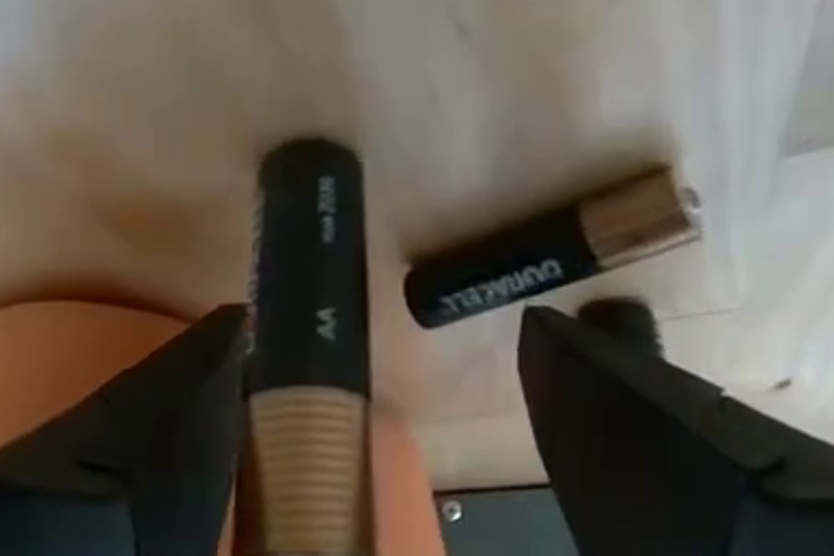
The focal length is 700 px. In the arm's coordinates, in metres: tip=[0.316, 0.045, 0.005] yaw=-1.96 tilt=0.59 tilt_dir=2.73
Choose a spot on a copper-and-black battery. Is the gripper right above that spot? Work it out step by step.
Copper-and-black battery: at (304, 503)
Going straight down, the gripper lands at: (391, 298)
Error right in the image ≈ -0.011 m
Error up in the image ≈ 0.030 m (measured in the arm's xy plane; from this camera angle, the point appears below the landing spot)
Image right, in the arm's axes = (cos(yaw), sin(yaw)) = (cos(-1.96), sin(-1.96)) = (-0.379, -0.925)
Image up, in the arm's axes = (-sin(yaw), cos(yaw)) = (0.925, -0.379)
Move = error right × image right + error up × image up = -0.011 × (-0.379, -0.925) + 0.030 × (0.925, -0.379) = (0.032, -0.001) m
New position = tip + move = (0.316, 0.045) + (0.032, -0.001) = (0.348, 0.044) m
Length of the move = √(0.032² + (-0.001)²) = 0.032 m
Lined up (within 0.02 m)? 0.032 ≥ 0.02, so no
